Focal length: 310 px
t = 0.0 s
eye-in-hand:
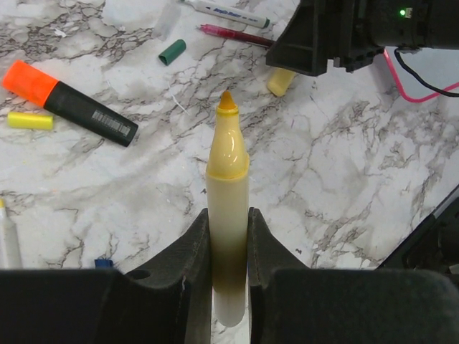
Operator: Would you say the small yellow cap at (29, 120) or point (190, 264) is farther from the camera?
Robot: Of the pair the small yellow cap at (29, 120) and point (190, 264), the one farther out is the small yellow cap at (29, 120).
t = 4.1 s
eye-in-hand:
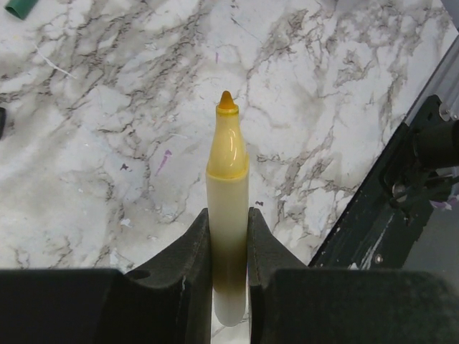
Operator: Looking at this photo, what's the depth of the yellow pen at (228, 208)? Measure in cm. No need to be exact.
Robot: The yellow pen at (228, 208) is at a depth of 11 cm.
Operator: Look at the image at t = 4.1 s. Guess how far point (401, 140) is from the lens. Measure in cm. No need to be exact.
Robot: The picture puts point (401, 140) at a depth of 43 cm.
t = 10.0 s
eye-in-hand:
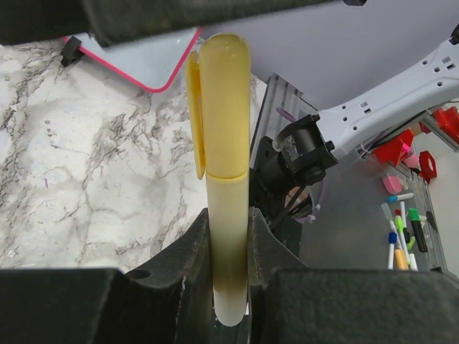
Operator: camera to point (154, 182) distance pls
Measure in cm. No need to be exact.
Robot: The camera sees point (154, 182) at a depth of 43 cm.
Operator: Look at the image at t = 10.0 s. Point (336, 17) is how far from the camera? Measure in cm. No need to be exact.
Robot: Relative to the camera, point (336, 17) sits at a depth of 60 cm.
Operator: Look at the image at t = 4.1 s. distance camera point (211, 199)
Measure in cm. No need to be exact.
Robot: The camera sees point (211, 199) at a depth of 11 cm.
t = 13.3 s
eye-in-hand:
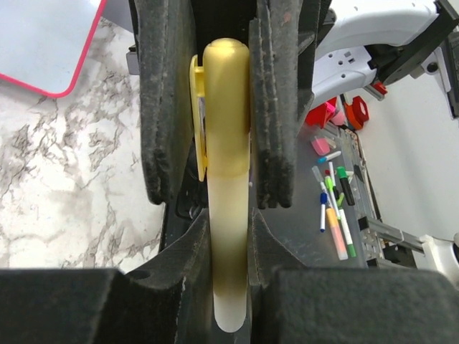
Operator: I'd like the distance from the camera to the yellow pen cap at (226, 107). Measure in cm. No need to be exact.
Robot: The depth of the yellow pen cap at (226, 107) is 9 cm.
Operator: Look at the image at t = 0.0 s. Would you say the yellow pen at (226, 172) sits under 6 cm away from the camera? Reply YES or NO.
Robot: NO
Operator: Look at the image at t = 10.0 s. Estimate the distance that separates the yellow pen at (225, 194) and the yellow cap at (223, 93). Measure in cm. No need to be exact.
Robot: The distance separating the yellow pen at (225, 194) and the yellow cap at (223, 93) is roughly 3 cm.
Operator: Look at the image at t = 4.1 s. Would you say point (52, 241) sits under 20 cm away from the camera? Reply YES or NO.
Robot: NO
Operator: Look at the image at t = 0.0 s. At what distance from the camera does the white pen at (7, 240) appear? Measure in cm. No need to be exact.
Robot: In camera coordinates, the white pen at (7, 240) has a depth of 24 cm.
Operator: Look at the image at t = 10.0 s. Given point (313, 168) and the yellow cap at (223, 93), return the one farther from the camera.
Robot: Of point (313, 168) and the yellow cap at (223, 93), the camera is farther from point (313, 168).
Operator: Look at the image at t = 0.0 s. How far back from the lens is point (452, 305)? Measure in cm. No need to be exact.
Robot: Point (452, 305) has a depth from the camera of 3 cm.
